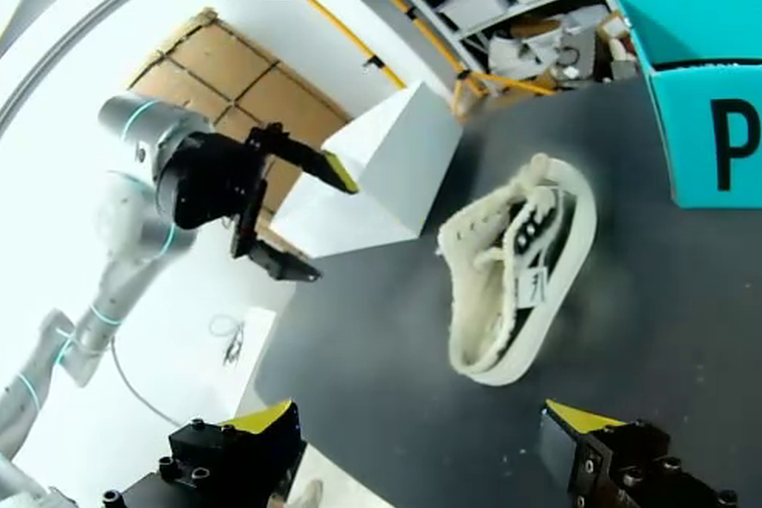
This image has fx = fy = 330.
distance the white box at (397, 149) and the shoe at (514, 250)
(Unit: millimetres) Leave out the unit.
323

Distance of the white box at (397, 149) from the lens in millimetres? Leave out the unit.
492

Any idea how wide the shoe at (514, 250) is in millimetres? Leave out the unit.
140

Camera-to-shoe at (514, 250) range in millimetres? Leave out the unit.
262

